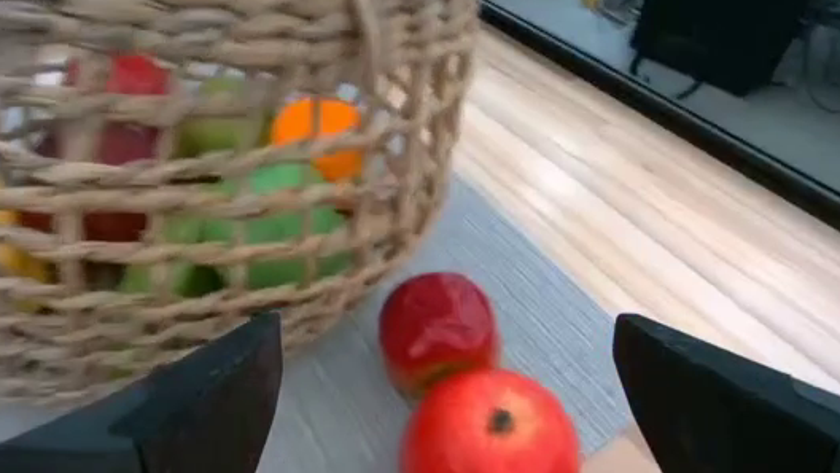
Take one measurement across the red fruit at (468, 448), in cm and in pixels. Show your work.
Actual span: about 7.2 cm
Endpoints: (401, 448), (579, 448)
Span in the image = 579 - 401 = 178 px
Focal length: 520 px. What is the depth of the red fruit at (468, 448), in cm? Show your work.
Distance = focal length * actual span / span in the image = 520 * 7.2 / 178 = 21.0 cm
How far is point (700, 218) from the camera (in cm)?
38.3
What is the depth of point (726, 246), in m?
0.364
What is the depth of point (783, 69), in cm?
240.8
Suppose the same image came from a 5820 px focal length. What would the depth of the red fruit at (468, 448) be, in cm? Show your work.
Distance = focal length * actual span / span in the image = 5820 * 7.2 / 178 = 235.4 cm
